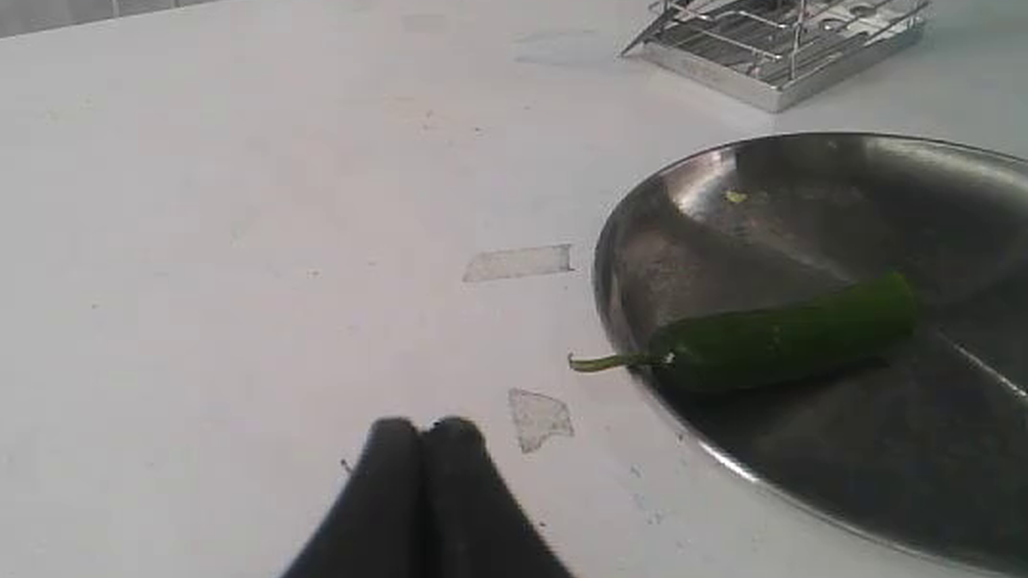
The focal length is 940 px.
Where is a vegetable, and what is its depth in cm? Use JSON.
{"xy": [741, 350], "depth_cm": 33.5}
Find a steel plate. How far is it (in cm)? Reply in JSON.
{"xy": [906, 446], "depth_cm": 32.4}
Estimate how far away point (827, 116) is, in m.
0.524
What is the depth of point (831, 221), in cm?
43.6
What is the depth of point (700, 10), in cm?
65.4
